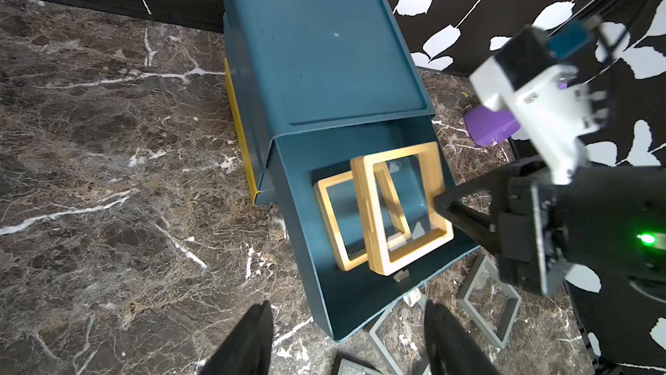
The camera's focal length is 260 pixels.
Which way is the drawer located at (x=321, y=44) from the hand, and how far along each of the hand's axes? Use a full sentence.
Your fingertips get to the drawer located at (x=321, y=44) if you move the hand 31 millimeters to the left, 74 millimeters up and 222 millimeters forward.

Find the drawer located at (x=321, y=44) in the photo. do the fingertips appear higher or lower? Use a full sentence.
In the photo, the fingertips appear lower than the drawer located at (x=321, y=44).

